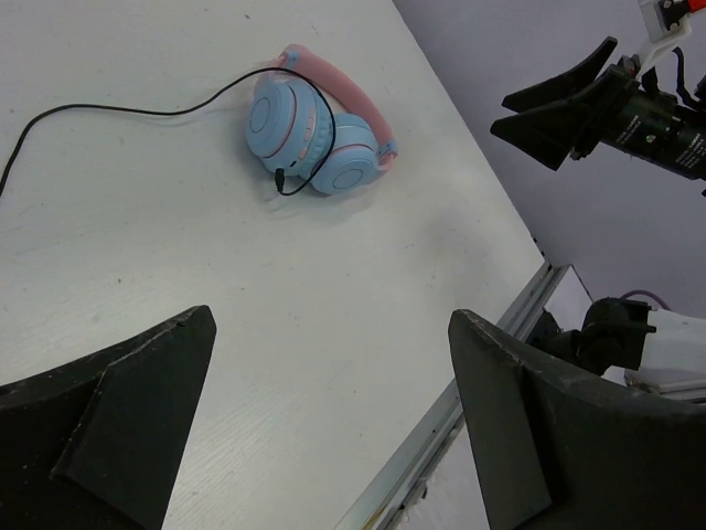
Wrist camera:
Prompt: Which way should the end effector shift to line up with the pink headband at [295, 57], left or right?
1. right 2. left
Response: 2.

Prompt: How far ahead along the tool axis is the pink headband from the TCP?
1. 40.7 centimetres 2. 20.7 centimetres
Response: 1.

